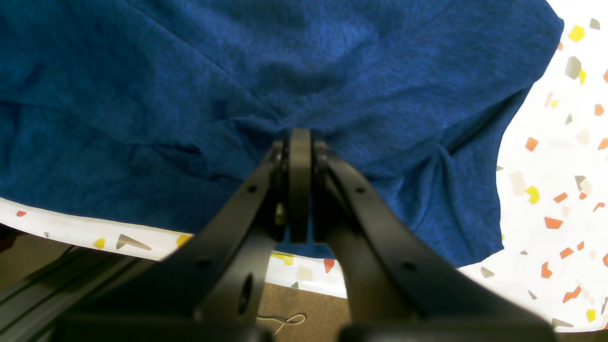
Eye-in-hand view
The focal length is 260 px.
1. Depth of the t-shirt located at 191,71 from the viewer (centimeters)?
15.0 centimeters.
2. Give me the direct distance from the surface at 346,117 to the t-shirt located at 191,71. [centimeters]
9.3 centimeters.
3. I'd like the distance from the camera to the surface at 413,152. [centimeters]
15.9 centimeters.
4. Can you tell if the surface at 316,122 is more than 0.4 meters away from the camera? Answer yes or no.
No.
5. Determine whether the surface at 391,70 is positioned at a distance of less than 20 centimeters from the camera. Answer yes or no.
Yes.
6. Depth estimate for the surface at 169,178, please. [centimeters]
16.8 centimeters.
